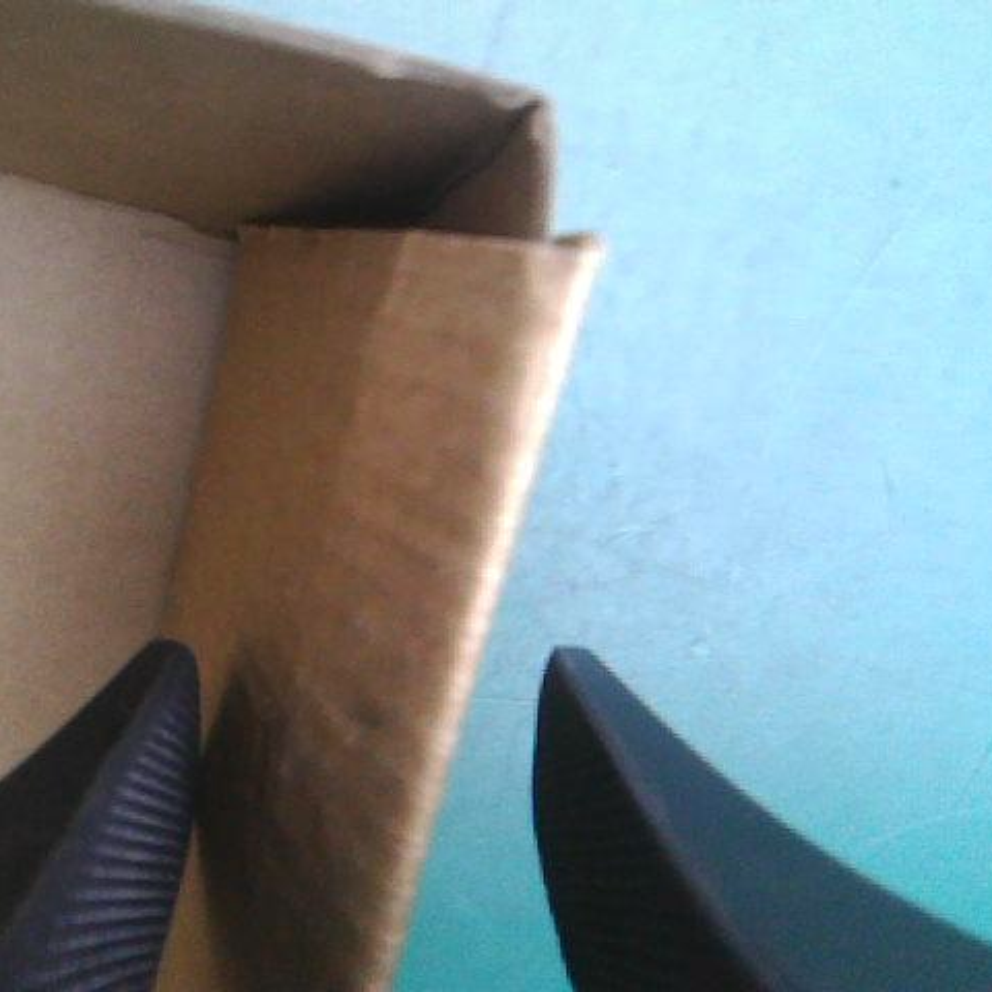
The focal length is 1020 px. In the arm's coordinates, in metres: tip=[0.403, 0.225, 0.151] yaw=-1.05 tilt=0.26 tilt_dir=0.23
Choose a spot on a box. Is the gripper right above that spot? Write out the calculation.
Box: at (127, 321)
Going straight down, the gripper lands at: (368, 716)
Offset right in the image ≈ -0.038 m
Offset up in the image ≈ 0.047 m
Image right, in the arm's axes = (cos(yaw), sin(yaw)) = (cos(-1.05), sin(-1.05)) = (0.498, -0.867)
Image up, in the arm's axes = (-sin(yaw), cos(yaw)) = (0.867, 0.498)
Move = offset right * image right + offset up * image up = -0.038 * (0.498, -0.867) + 0.047 * (0.867, 0.498) = (0.022, 0.056) m
New position = tip + move = (0.403, 0.225) + (0.022, 0.056) = (0.425, 0.281) m
Length of the move = sqrt(0.022^2 + 0.056^2) = 0.060 m
Lined up (within 0.02 m)? 0.060 >= 0.02, so no
